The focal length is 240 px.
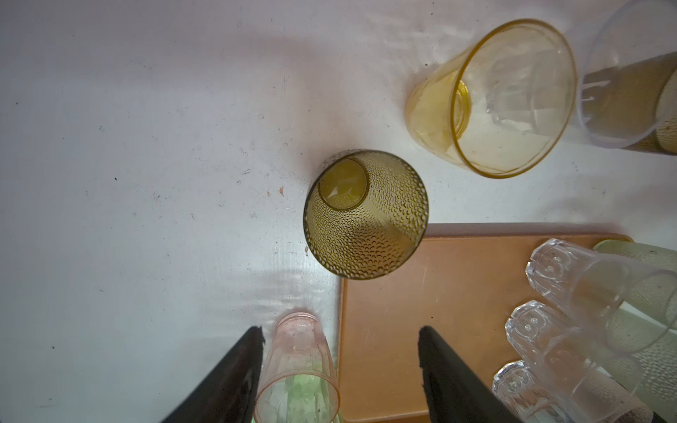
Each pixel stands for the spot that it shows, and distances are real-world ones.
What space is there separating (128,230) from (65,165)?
64 mm

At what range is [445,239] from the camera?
10.33 inches

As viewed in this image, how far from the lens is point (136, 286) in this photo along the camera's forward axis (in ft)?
0.752

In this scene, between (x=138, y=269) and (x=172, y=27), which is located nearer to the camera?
(x=172, y=27)

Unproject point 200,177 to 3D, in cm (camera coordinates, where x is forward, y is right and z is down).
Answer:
(20.9, -12.4, -2.5)

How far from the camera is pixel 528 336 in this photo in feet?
0.963

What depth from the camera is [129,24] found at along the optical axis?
0.569 ft

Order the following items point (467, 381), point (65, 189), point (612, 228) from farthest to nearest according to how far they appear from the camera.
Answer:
point (612, 228) > point (65, 189) > point (467, 381)

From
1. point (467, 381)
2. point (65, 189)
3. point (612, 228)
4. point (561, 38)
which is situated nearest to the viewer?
point (467, 381)

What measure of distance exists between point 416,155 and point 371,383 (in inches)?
10.88

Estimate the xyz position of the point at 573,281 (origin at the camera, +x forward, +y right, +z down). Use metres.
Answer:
(0.246, 0.243, 0.072)

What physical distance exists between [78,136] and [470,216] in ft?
1.205

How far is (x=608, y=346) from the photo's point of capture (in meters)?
0.225

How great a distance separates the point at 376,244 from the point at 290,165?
0.339 ft

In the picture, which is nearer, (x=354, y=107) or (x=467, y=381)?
(x=467, y=381)

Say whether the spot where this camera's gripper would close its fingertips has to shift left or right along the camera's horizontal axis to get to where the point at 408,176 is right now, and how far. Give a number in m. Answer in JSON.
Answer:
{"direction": "right", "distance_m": 0.043}

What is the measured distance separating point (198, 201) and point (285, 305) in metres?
0.134

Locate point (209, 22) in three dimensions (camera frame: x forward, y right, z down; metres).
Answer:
(0.180, -0.100, -0.131)

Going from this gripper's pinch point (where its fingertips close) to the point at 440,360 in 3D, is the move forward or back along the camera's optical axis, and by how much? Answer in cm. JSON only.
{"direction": "back", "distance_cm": 2.0}

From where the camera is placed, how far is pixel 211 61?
18.7 centimetres

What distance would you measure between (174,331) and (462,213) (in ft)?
1.087

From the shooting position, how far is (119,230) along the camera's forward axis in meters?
0.212

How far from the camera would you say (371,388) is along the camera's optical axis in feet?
1.026

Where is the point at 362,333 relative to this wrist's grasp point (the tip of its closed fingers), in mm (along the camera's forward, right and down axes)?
(190, 27, 90)

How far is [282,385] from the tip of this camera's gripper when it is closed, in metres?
0.154

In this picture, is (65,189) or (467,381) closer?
(467,381)

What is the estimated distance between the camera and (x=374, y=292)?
0.885ft
